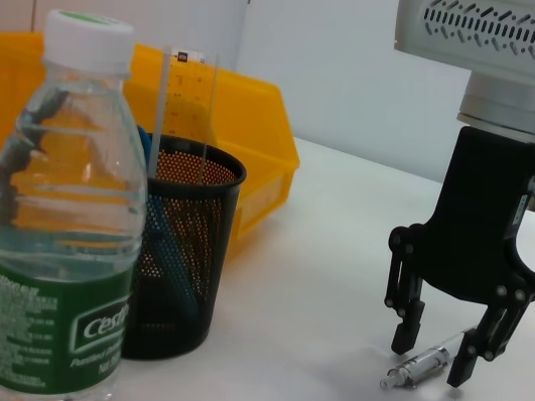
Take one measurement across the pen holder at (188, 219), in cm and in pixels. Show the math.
Physical size: about 12.4 cm
Edges: (154, 358), (204, 147)
Size in the image = sqrt((204 - 154)^2 + (358 - 147)^2) = 217 px
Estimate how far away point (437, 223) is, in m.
0.327
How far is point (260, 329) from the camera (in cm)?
38.6
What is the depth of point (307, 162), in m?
0.760
